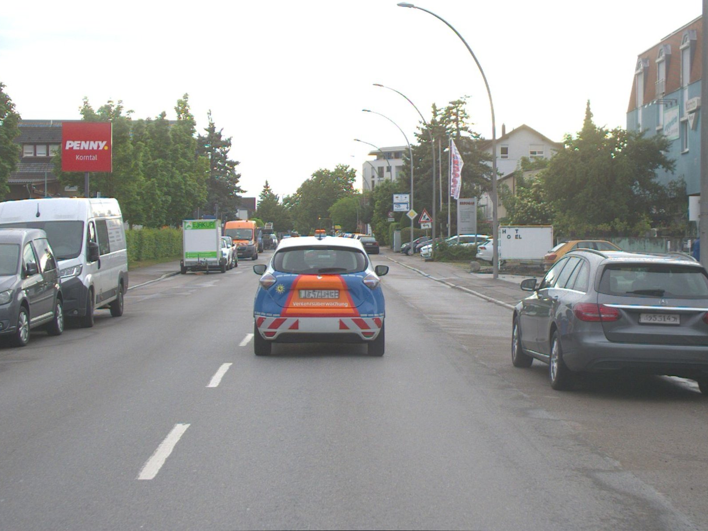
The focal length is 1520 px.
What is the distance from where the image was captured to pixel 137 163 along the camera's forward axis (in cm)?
6843

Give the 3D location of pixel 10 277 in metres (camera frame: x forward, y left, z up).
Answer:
(22.85, 5.19, -0.17)

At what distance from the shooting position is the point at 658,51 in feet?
256

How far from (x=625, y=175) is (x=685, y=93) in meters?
5.96

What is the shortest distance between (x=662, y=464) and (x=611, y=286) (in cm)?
454

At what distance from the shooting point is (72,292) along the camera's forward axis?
84.4 feet

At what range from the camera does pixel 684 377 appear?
15.3 metres

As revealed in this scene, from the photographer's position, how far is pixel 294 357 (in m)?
19.1

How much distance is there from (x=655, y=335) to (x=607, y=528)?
6.76m

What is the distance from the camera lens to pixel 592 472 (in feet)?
33.3

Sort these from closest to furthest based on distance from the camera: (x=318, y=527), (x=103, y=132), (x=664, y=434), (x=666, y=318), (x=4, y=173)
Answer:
(x=318, y=527), (x=664, y=434), (x=666, y=318), (x=4, y=173), (x=103, y=132)

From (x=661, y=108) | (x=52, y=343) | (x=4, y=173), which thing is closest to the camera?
(x=52, y=343)

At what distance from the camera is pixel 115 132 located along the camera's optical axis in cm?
6180

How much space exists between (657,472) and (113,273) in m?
19.9

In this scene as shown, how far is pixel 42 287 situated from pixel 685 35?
54359 mm

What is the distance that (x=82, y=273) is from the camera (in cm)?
2747

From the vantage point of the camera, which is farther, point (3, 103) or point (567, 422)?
point (3, 103)

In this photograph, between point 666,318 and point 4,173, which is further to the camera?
point 4,173

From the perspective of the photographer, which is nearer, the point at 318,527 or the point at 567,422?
the point at 318,527

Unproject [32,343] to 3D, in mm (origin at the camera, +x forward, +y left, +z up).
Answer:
(23015, 4892, -1177)

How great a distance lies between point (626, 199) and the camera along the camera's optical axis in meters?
65.7

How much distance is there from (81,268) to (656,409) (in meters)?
15.3

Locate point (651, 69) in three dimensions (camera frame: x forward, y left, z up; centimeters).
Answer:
(7765, -1522, 996)
